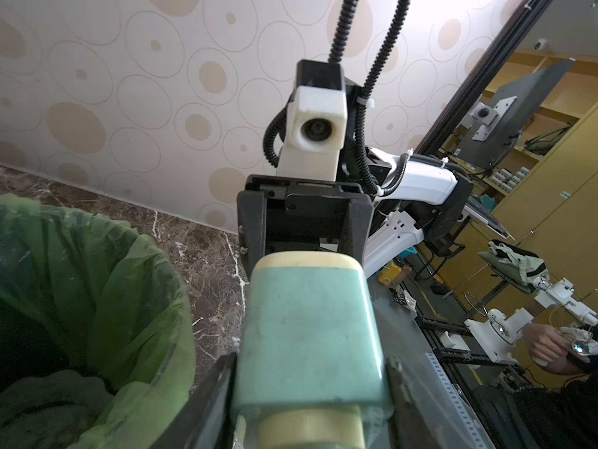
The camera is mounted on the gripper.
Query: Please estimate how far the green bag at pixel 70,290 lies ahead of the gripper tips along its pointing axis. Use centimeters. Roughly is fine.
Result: 12 cm
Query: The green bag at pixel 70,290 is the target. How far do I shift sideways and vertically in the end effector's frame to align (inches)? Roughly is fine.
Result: 9 in left and 3 in down
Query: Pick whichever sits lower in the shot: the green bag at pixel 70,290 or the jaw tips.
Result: the jaw tips
